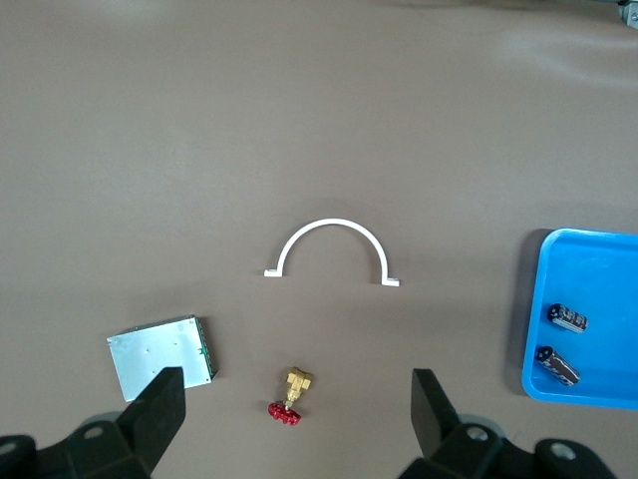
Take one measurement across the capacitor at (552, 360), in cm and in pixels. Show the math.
True span ≈ 7.2 cm
Edge pixels: (539, 348), (575, 383)
Span in pixels = √((575 - 539)² + (383 - 348)²) = 50 px
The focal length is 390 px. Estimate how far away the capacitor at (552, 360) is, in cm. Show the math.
Distance = focal length × true span / span in pixels = 390 × 7.2 / 50 = 56.2 cm
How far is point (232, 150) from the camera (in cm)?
57.1
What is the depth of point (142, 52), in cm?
55.8
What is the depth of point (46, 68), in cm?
55.5
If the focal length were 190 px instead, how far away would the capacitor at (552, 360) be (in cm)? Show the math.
Distance = focal length × true span / span in pixels = 190 × 7.2 / 50 = 27.4 cm
